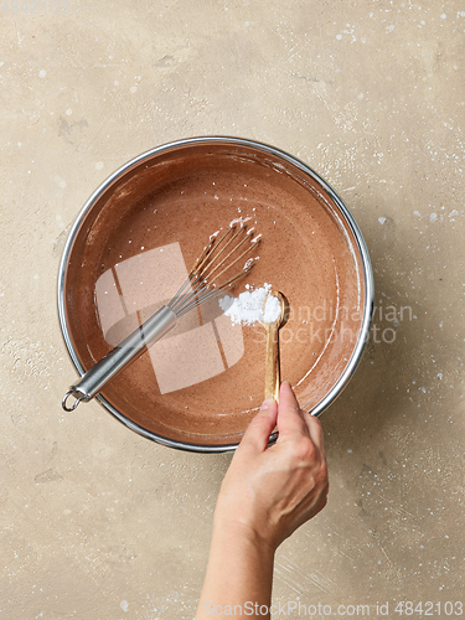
Q: How much distance separates the camera from the bowl rim in inches? Leave out the unit.
A: 20.0
Q: Distance of the surface at (x=199, y=159) from the lens in inches? Leave out the unit.
A: 21.3
Q: How much distance separates the camera from the wooden spoon in inches? Leave out the unit.
A: 20.1
Q: How far into the scene is the whisk, counting from the camera in inches? Leave out the unit.
A: 21.5
Q: Quick one: depth of the surface at (x=117, y=334) in inches? Leave out the unit.
A: 21.5
Q: Let me know the depth of the surface at (x=401, y=115). Measure in inches. Leave out the unit.
A: 23.4
